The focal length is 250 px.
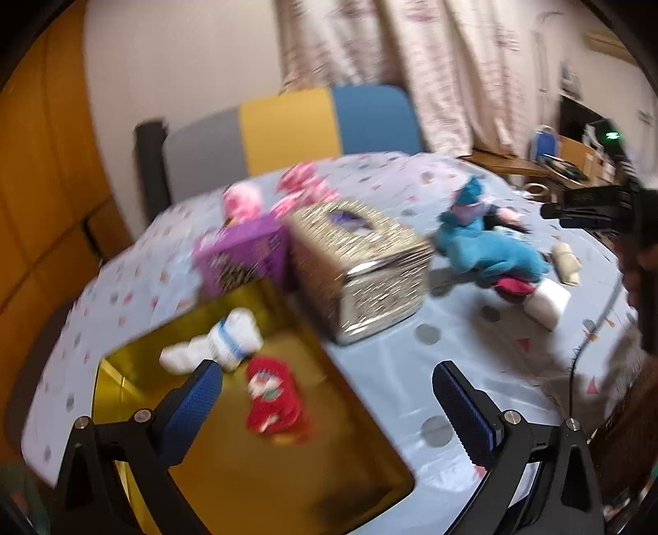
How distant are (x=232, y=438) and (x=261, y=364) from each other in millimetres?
85

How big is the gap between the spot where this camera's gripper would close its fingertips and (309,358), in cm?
14.7

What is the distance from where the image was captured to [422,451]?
0.177 m

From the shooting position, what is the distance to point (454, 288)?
1.097ft

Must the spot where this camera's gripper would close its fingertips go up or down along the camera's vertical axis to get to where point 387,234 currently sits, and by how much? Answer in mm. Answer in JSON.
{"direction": "up", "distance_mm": 90}

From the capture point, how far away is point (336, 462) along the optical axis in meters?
0.181

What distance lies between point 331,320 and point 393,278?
7.8 cm

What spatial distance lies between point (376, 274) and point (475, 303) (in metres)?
0.180

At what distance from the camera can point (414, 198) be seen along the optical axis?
1.856 feet

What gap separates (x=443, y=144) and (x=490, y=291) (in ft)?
3.182

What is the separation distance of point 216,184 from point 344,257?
92.9 centimetres

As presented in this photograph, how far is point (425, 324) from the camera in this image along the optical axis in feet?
0.955

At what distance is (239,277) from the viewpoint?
31.6 centimetres

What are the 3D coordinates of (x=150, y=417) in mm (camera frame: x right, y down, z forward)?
(-59, 43, 60)

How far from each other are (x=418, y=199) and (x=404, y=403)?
0.498 metres

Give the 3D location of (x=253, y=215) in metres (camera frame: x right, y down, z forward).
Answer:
(-0.121, -0.118, 0.396)

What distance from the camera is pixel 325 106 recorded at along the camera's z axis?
845mm

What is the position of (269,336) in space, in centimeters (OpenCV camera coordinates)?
(-7.0, 6.1, 30.0)

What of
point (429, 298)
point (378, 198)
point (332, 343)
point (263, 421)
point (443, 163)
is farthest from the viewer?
point (443, 163)

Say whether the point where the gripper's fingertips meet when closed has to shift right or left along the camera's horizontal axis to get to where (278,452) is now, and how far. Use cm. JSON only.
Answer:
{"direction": "left", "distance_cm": 4.4}

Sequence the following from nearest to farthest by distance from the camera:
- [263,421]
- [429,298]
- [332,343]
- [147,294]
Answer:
[263,421], [332,343], [429,298], [147,294]

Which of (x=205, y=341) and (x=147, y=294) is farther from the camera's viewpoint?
(x=147, y=294)

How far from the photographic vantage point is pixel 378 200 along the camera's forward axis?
0.594 meters

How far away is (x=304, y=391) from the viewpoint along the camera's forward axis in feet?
0.789

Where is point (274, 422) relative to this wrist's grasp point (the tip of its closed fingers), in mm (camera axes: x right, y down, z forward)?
(-46, 84, 65)

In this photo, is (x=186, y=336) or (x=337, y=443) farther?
(x=186, y=336)

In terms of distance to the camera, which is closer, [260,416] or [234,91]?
[260,416]
